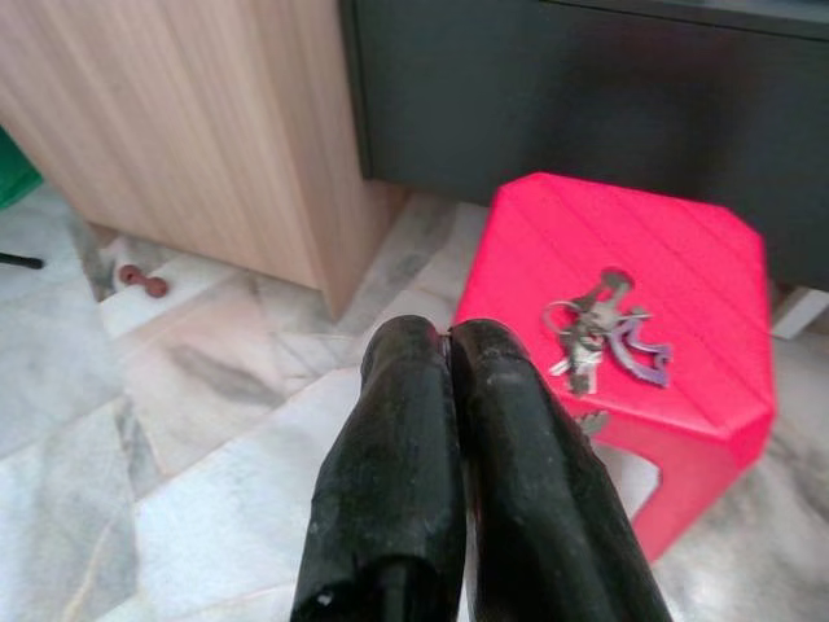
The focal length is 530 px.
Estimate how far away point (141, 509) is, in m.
0.806
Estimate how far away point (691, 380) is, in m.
0.422
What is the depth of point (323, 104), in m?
0.715
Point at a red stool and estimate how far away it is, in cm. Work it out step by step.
Position in the image: (557, 230)
Endpoints: (525, 177), (754, 460)
Size in the image = √((754 - 525)² + (460 - 177)²) = 364 px
Actual size ≈ 33.7 cm
Distance from the camera = focal length × actual size / size in the image = 530 × 33.7 / 364 = 49.1 cm
